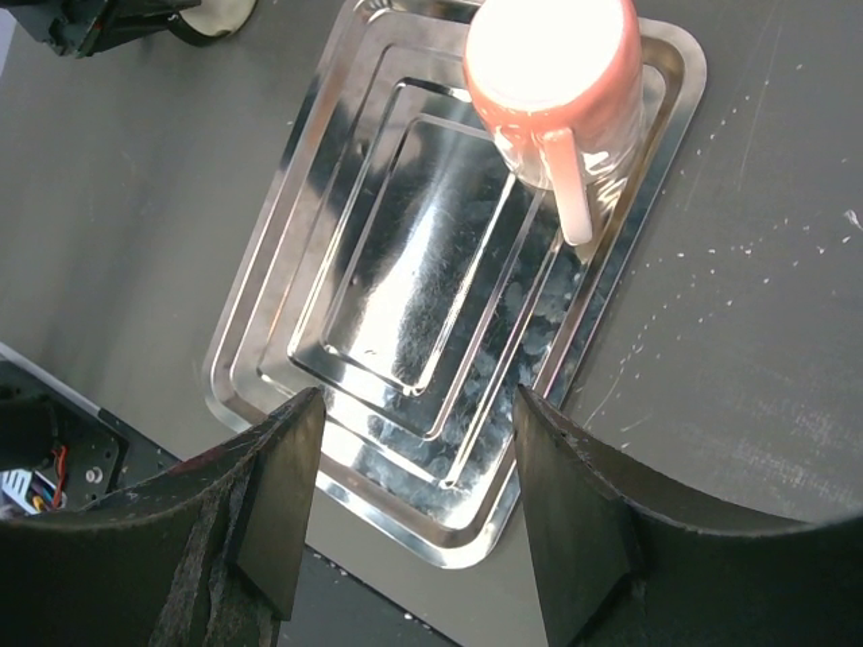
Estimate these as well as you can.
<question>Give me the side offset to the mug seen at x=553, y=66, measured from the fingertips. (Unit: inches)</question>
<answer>2.3 in right</answer>
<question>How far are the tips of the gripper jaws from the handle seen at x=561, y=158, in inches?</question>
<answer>6.2 in</answer>
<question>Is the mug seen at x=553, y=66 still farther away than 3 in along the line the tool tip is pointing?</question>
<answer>yep</answer>
